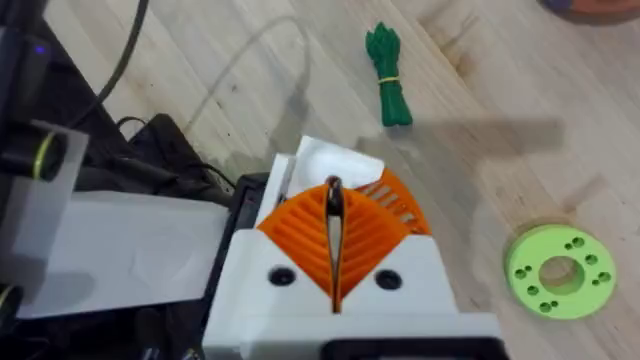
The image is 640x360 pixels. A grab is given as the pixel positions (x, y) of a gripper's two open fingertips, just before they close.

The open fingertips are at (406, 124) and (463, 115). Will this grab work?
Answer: No

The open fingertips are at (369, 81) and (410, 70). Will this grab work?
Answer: Yes

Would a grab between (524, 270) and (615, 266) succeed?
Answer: No

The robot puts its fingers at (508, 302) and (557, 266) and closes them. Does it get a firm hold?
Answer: Yes

